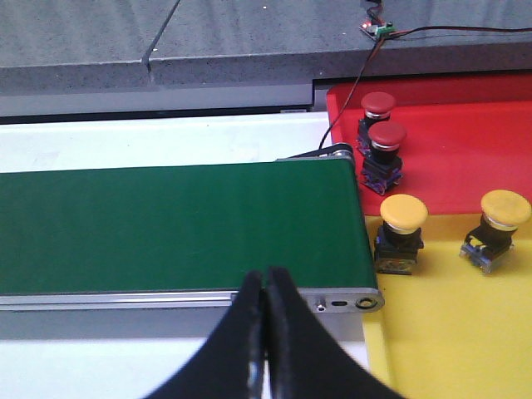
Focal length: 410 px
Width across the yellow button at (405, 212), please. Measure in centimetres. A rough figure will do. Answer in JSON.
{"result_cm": 4}
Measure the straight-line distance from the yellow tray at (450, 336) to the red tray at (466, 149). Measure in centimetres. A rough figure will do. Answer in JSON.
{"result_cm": 25}
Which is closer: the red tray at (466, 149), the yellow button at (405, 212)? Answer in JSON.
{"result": "yellow button"}
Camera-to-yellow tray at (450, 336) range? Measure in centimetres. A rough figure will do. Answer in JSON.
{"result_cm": 34}
